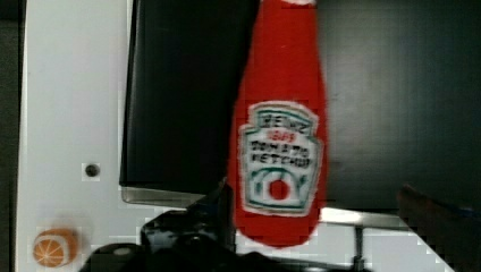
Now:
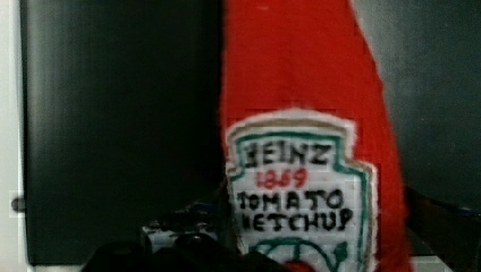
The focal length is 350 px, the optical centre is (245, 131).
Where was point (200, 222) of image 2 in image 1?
on the gripper
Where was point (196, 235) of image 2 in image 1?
on the gripper
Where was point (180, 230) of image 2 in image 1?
on the gripper
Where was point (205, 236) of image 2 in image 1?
on the gripper
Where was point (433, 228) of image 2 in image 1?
on the gripper
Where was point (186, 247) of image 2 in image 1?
on the gripper
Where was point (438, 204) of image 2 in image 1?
on the gripper
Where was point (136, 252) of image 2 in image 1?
on the gripper
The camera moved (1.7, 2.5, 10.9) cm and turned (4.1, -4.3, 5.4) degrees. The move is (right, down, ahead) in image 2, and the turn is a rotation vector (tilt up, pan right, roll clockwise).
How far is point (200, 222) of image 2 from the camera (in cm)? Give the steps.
Match in image 1: it moves with the camera, so can't triangulate
Depth ≈ 11.6 cm
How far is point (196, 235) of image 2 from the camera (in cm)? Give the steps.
Match in image 1: it moves with the camera, so can't triangulate
Depth ≈ 10.4 cm
